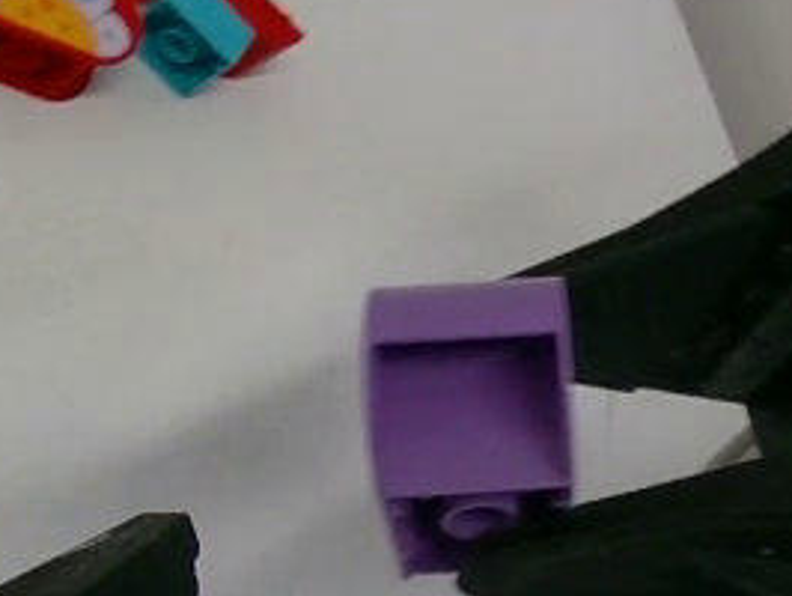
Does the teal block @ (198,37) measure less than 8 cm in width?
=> Yes
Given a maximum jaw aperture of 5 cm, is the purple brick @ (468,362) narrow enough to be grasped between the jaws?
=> Yes
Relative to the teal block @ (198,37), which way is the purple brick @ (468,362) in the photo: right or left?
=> Right
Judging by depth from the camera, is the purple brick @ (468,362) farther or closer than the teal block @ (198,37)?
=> Closer
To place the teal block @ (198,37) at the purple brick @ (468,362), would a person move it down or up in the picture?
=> Down
